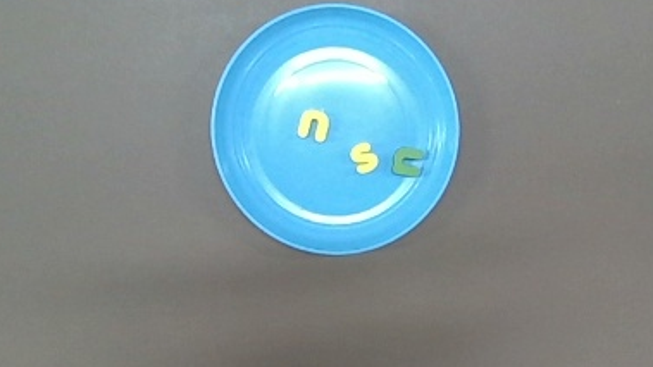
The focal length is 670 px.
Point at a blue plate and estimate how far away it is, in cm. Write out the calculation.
Location: (333, 104)
Opposite edges: (335, 6), (335, 254)
Size in the image = 254 - 6 = 248 px
Real size ≈ 19.6 cm
Depth = focal length · real size / size in the image = 670 · 19.6 / 248 = 53.0 cm
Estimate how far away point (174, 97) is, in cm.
53.9
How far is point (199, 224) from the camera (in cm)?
56.3
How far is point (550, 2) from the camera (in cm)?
55.0
